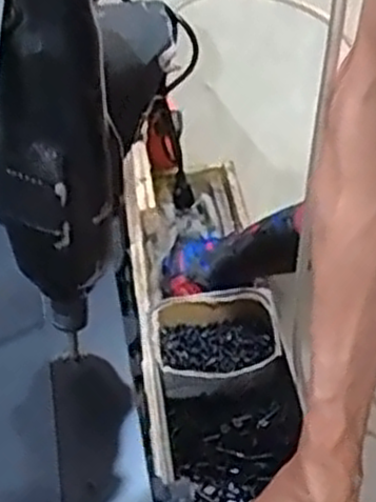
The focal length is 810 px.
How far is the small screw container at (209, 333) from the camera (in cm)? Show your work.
Endpoints: (152, 333), (278, 333)
Physical span ≈ 13.0 cm
Span in pixels = 278 - 152 = 126 px
Distance = focal length · physical span / span in pixels = 810 · 13.0 / 126 = 83.6 cm
